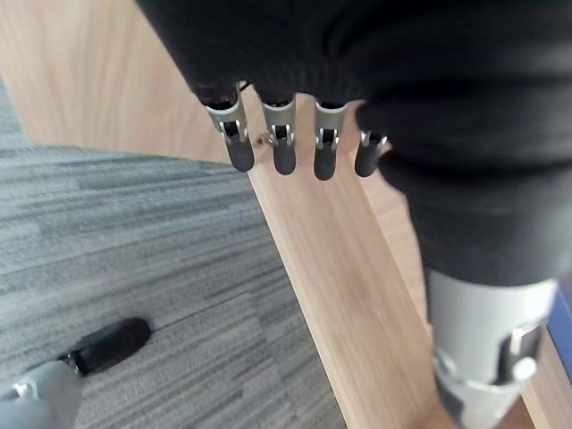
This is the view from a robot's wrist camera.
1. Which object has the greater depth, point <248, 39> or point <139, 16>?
Point <139, 16>.
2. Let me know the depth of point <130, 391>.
17.3in.
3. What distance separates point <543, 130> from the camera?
1.7in.
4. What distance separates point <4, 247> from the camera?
16.5in.
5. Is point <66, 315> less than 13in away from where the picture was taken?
Nope.
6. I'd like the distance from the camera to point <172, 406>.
18.2in.
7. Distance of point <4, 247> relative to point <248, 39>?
22.0in.
